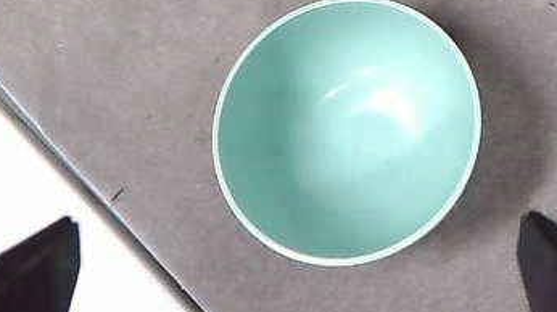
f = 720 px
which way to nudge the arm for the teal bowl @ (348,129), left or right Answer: right
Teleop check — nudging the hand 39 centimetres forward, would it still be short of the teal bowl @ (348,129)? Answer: No.
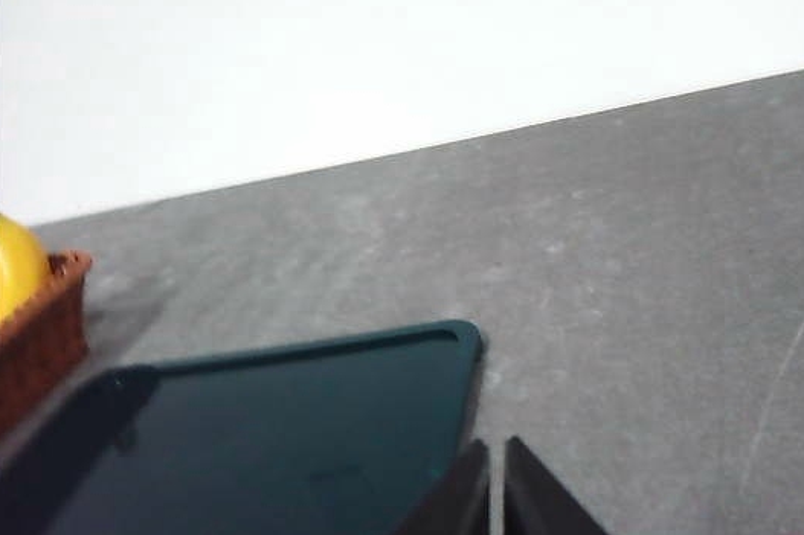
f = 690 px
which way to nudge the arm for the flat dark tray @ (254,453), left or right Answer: left
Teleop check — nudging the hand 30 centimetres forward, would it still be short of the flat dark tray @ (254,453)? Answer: No.
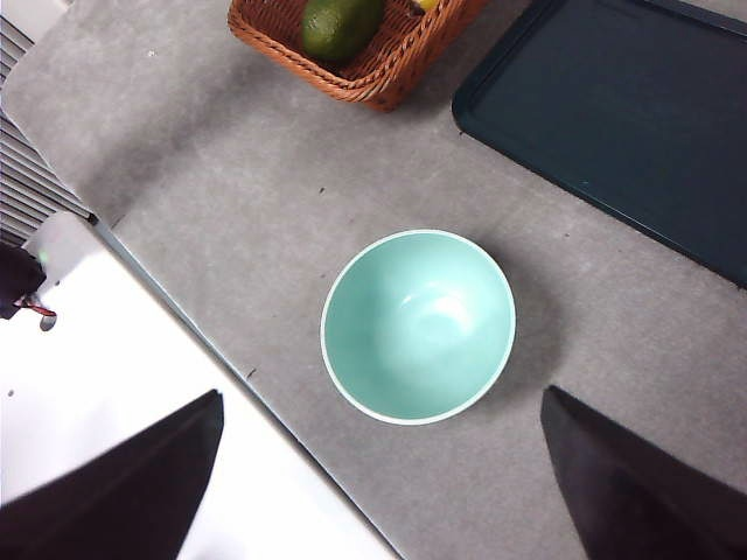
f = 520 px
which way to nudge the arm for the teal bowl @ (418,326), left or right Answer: right
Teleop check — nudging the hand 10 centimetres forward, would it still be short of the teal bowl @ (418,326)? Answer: Yes.
